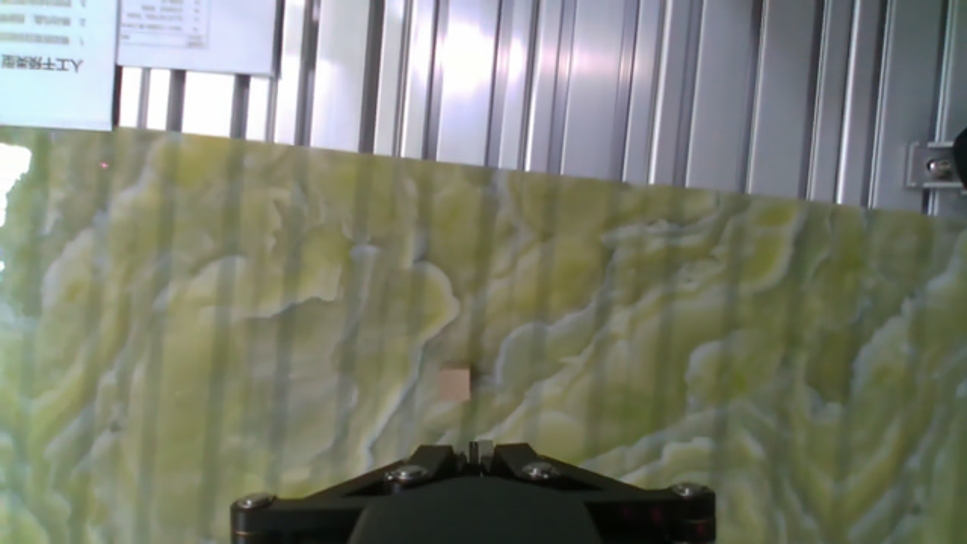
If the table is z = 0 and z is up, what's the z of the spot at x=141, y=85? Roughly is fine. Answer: Its height is 0 centimetres.
